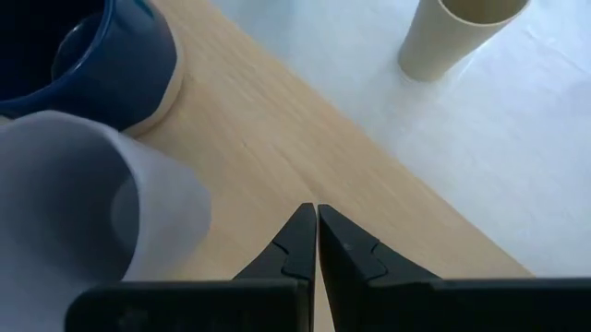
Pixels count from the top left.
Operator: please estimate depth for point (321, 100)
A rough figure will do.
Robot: 21 cm
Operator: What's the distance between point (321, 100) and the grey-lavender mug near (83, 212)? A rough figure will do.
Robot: 16 cm
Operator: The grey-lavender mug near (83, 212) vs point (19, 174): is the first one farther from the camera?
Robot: yes
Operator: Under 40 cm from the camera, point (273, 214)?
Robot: yes
